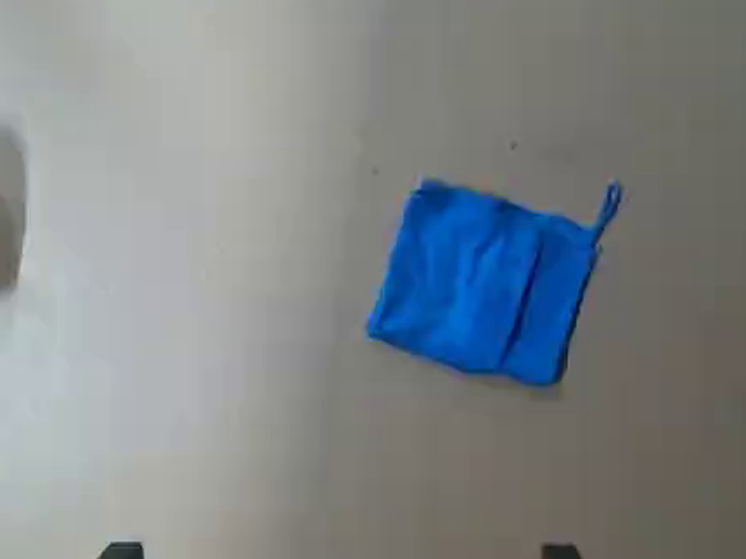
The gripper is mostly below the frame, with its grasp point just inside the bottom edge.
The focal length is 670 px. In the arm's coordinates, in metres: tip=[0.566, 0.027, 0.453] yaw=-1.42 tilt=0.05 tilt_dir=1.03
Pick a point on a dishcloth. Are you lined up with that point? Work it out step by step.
Dishcloth: pixel (487, 279)
Where the gripper would land: (397, 337)
Gap right in the image ≈ 0.079 m
Gap up in the image ≈ 0.051 m
Image right, in the arm's axes = (cos(yaw), sin(yaw)) = (cos(-1.42), sin(-1.42)) = (0.150, -0.989)
Image up, in the arm's axes = (-sin(yaw), cos(yaw)) = (0.989, 0.150)
Move = gap right × image right + gap up × image up = 0.079 × (0.150, -0.989) + 0.051 × (0.989, 0.150) = (0.062, -0.070) m
New position = tip + move = (0.566, 0.027) + (0.062, -0.070) = (0.628, -0.043) m
Distance to move = √(0.062² + (-0.070)²) = 0.094 m
Lined up (within 0.02 m)? 0.094 ≥ 0.02, so no
